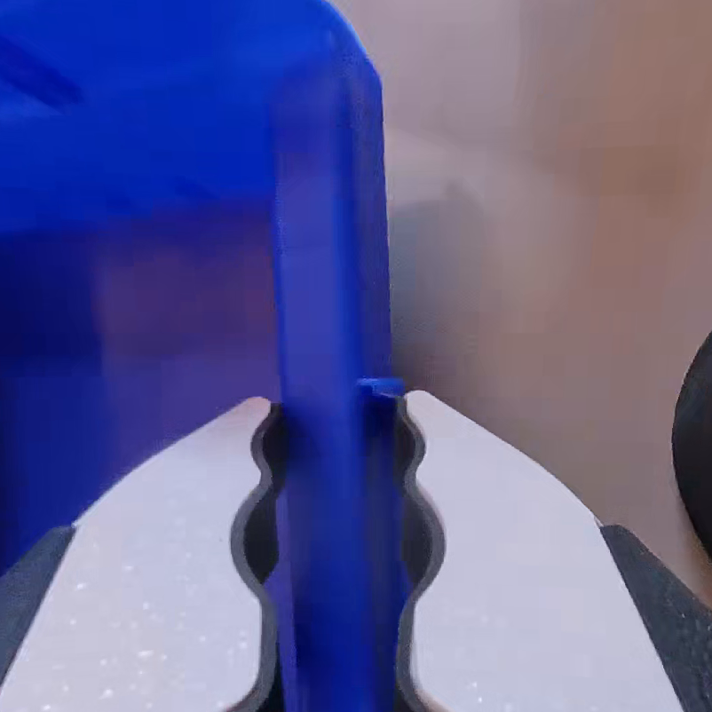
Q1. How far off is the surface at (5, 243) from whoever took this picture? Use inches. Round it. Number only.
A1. 8

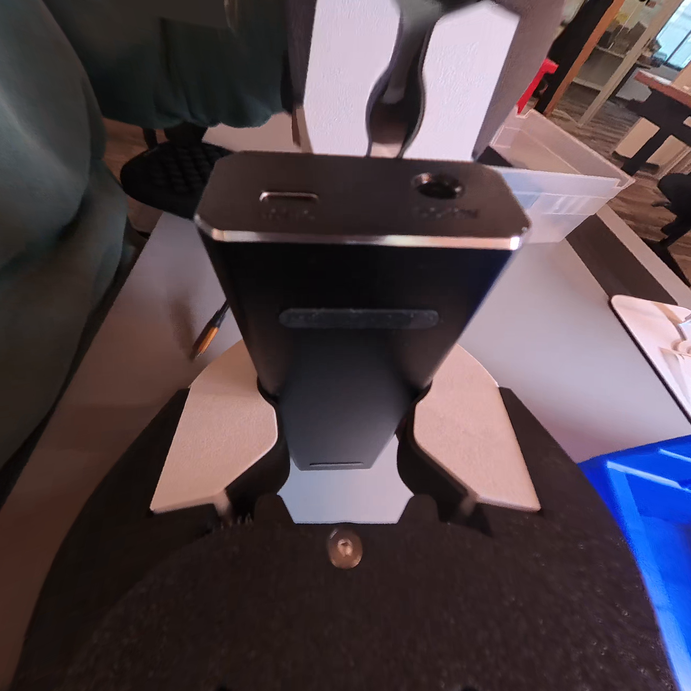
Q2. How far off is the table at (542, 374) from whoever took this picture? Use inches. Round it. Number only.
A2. 11

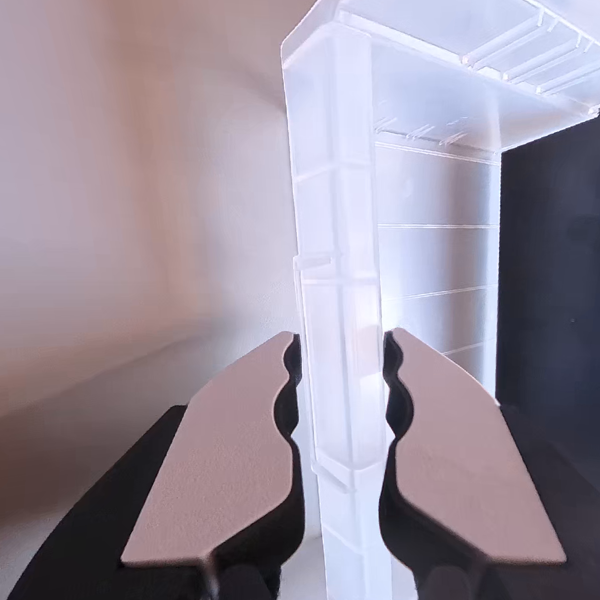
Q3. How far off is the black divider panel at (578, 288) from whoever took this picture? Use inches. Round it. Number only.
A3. 7

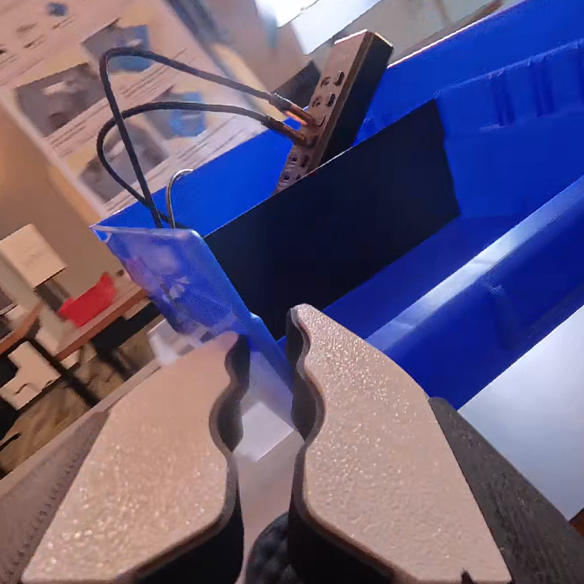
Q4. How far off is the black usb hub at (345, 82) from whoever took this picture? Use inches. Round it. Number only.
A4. 13

